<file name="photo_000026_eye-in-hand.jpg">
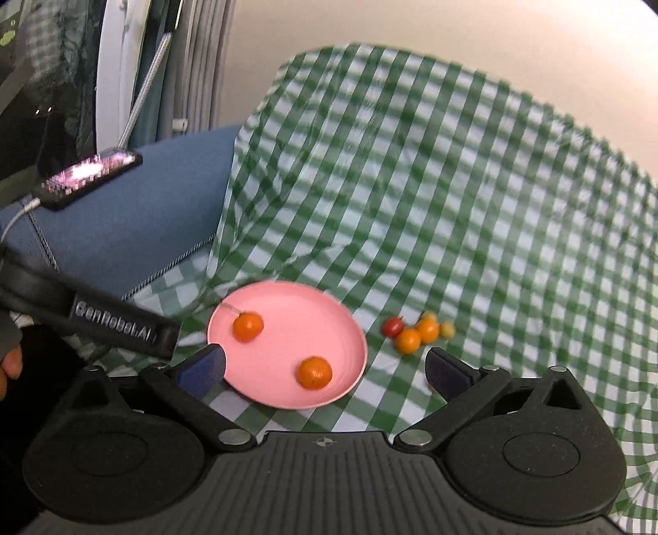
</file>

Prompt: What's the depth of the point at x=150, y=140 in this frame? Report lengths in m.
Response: roughly 0.743 metres

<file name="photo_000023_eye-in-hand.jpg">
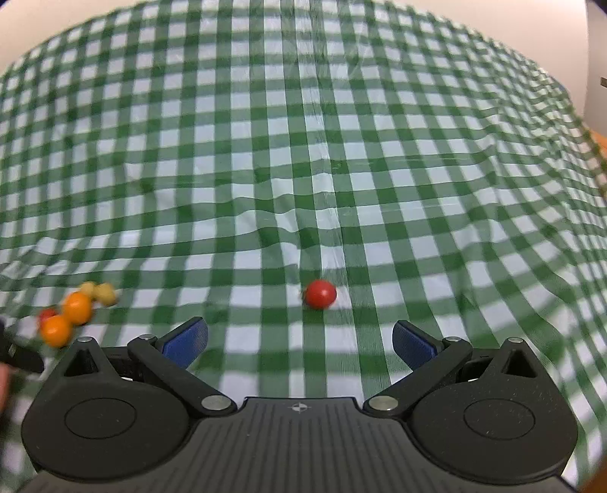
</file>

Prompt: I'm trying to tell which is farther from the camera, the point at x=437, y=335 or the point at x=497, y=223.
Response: the point at x=497, y=223

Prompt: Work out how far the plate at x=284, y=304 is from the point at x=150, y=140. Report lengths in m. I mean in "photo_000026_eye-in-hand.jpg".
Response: roughly 0.712 metres

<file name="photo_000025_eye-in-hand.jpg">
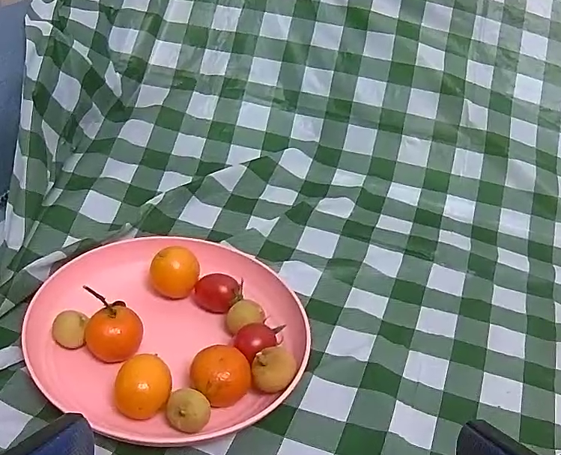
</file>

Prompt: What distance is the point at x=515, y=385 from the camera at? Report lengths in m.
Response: roughly 0.387 metres

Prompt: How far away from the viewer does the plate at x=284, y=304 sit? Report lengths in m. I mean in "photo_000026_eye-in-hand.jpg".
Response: roughly 0.432 metres

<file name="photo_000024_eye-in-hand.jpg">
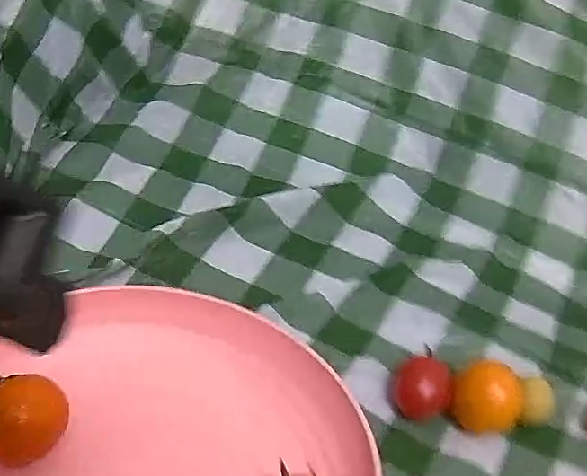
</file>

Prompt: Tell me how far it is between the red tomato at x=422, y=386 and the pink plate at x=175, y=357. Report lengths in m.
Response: roughly 0.124 metres

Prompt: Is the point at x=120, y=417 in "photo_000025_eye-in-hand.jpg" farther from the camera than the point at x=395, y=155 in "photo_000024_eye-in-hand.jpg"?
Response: no

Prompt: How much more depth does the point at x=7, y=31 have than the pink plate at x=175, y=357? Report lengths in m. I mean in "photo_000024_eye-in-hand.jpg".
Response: roughly 0.056 metres

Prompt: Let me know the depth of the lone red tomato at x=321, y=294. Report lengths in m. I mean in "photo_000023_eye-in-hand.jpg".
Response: roughly 0.290 metres

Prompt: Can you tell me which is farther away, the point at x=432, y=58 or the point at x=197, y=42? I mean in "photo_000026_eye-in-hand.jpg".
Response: the point at x=197, y=42

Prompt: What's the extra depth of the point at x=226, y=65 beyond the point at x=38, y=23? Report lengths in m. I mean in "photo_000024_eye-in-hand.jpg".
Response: roughly 0.117 metres

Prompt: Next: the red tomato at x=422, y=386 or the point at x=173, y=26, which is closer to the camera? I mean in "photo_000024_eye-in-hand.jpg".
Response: the red tomato at x=422, y=386

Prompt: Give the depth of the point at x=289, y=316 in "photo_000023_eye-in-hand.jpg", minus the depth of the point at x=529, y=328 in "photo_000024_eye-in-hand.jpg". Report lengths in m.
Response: -0.113 metres

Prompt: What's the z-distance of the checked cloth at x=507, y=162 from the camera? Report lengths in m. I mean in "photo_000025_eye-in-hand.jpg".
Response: roughly 0.578 metres

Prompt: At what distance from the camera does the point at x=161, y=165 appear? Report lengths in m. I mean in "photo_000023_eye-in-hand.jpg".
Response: roughly 0.400 metres

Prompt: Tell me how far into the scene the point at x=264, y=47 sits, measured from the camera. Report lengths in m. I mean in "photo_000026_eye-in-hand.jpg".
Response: roughly 0.791 metres

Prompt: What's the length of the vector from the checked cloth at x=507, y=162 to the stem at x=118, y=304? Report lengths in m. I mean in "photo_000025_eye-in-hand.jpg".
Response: roughly 0.433 metres

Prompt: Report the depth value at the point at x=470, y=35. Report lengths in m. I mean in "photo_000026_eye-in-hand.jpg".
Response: roughly 0.553 metres

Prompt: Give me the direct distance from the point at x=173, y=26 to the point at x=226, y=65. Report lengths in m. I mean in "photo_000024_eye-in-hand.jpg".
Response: roughly 0.052 metres

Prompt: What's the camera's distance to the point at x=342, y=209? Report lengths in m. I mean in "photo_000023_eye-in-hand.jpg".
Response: roughly 0.378 metres

